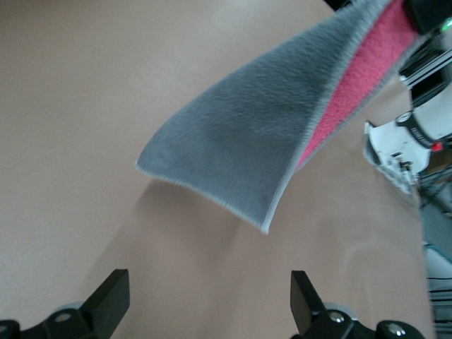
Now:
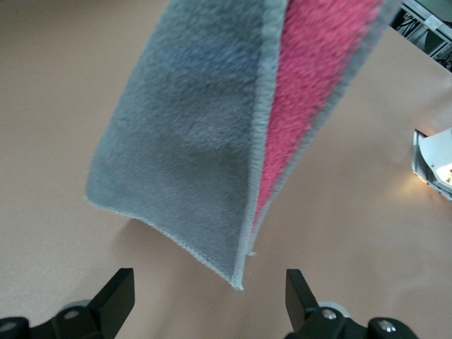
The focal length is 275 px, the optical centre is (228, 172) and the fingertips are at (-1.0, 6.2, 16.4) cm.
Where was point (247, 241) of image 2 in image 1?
[279, 199]
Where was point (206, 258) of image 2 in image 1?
[243, 211]
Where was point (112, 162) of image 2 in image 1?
[180, 142]
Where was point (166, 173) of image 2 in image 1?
[224, 151]
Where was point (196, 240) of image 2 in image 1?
[235, 199]
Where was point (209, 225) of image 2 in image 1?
[248, 189]
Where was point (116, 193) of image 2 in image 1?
[171, 164]
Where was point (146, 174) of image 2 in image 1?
[207, 152]
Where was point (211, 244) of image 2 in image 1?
[247, 202]
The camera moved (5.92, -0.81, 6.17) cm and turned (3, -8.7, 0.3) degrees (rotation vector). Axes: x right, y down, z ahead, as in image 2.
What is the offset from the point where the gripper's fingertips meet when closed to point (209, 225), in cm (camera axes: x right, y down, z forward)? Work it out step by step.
In image 1: (248, 189)
Lens distortion: small
With the camera's turn undone = (248, 189) rotated by (-3, 8.7, -0.3) degrees = (291, 204)
Parallax in x = 291 − 209 = 82 px
Pixels from centre = 291 − 228 = 63 px
Depth = (focal length × move right − pixels from centre × move ahead) ÷ parallax = (275 × 5.92 − 63 × 6.17) ÷ 82 = (1628 − 388.71) ÷ 82 = 1239.29 ÷ 82 = 15.1 cm
Right of the camera = (x − centre x) × depth ÷ focal length = (209 − 228) × 15.1 ÷ 275 = -1.0 cm
Down from the camera = (y − centre y) × depth ÷ focal length = (225 − 172) × 15.1 ÷ 275 = 2.9 cm
Offset = (right, down, depth) − fingertips = (-1.0, 2.9, 15.1) − (-1.0, 6.2, 16.4) = (0.0, -3.3, -1.3) cm
Between the fingers? no
